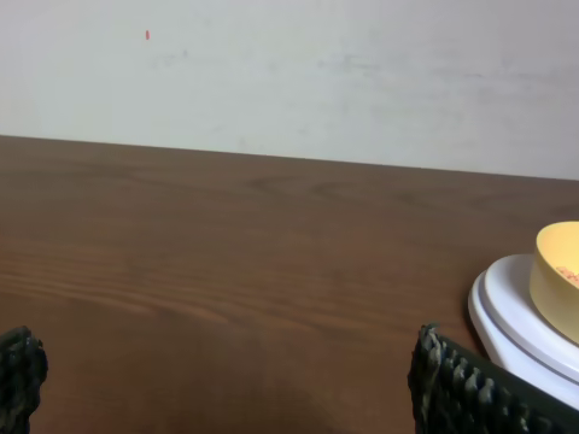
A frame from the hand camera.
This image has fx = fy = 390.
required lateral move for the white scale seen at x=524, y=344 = Right.
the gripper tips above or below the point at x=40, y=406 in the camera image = Above.
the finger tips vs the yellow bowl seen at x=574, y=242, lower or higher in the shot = Lower.
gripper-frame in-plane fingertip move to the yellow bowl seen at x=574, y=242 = Right by 28.1 cm, then down by 8.7 cm.
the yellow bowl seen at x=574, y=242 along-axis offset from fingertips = 20.6 cm.
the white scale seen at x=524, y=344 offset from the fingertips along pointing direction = 13.6 cm.
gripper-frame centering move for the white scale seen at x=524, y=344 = Right by 20.6 cm, then down by 12.9 cm.
